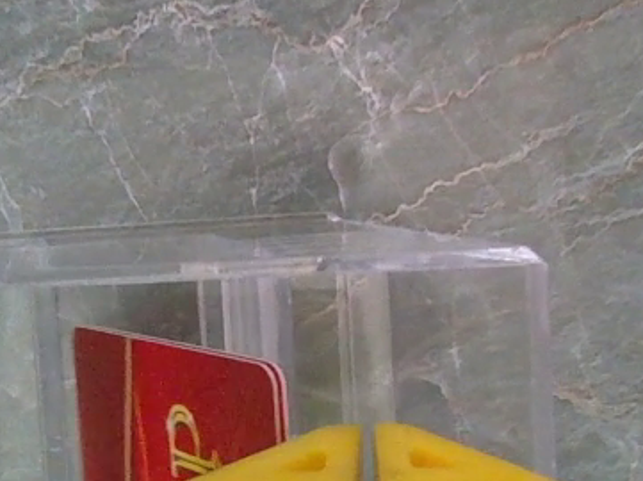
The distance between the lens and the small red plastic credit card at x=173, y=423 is one hundred twenty-nine millimetres.
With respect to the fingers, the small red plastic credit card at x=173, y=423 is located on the left.
